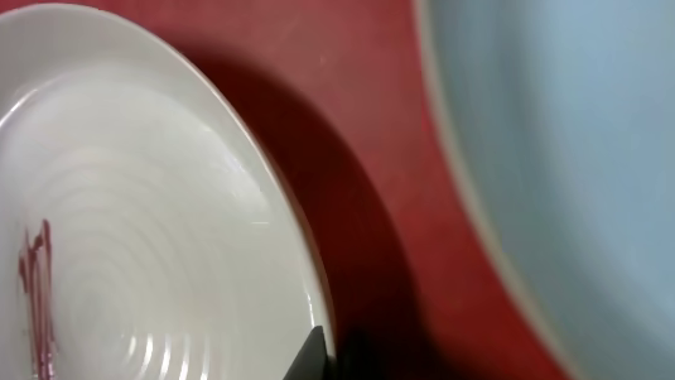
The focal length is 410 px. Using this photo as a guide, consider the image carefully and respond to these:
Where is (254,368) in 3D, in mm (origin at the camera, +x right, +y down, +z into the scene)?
(-21, 45, 102)

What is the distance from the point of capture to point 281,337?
9.9 centimetres

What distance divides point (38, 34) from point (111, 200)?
0.052 metres

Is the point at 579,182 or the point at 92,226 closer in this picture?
the point at 579,182

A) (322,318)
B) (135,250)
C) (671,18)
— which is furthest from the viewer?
(135,250)

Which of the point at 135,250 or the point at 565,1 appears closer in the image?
the point at 565,1

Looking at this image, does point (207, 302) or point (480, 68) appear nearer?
point (480, 68)

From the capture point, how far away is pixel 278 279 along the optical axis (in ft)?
0.321

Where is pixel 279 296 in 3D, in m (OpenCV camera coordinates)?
(-0.014, 0.025, 0.098)

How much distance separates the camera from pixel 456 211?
86 millimetres

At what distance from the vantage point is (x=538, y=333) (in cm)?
8.1

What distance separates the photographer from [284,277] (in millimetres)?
97

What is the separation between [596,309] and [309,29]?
0.085m

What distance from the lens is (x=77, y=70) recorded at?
0.399 feet

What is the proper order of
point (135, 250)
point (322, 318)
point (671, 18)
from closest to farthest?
point (671, 18)
point (322, 318)
point (135, 250)

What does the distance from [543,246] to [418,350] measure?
3.6 centimetres

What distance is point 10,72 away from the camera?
0.129 metres

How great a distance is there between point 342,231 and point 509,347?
4.4 cm

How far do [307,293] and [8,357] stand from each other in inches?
5.10

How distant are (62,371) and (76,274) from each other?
3.4 centimetres

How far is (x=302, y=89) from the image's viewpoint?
0.101 metres

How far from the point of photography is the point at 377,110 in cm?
9.3

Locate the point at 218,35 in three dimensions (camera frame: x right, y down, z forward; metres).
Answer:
(-0.032, -0.042, 0.112)
